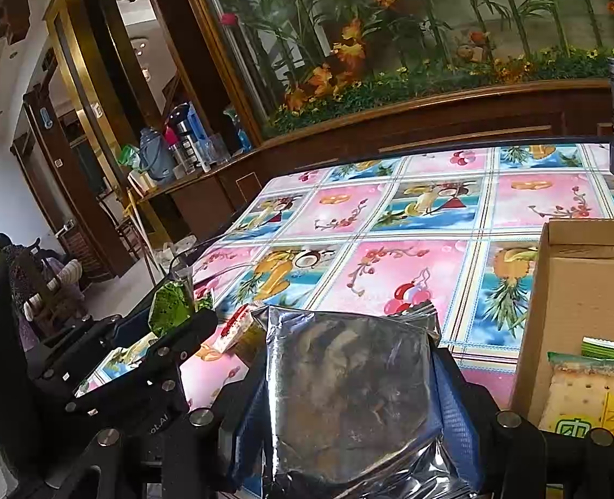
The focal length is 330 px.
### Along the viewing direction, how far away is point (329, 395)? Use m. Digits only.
0.096

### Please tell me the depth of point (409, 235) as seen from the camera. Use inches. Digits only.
13.9

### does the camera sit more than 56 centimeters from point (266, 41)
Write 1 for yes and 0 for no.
1

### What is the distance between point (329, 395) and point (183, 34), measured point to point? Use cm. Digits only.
179.6

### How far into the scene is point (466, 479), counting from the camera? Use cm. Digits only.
6.4

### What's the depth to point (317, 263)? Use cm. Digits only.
38.6

